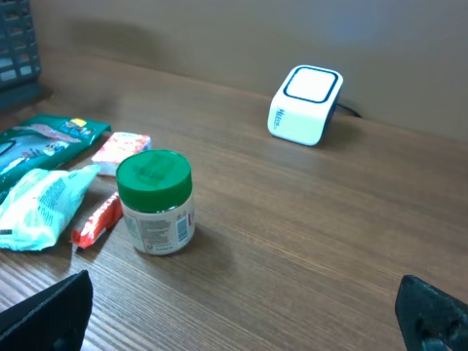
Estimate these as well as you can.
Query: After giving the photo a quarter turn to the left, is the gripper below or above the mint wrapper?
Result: above
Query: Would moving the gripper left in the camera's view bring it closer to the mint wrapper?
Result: yes
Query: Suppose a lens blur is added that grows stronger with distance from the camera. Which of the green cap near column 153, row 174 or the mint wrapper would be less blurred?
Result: the green cap
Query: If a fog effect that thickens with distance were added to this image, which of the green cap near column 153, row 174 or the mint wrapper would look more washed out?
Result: the mint wrapper
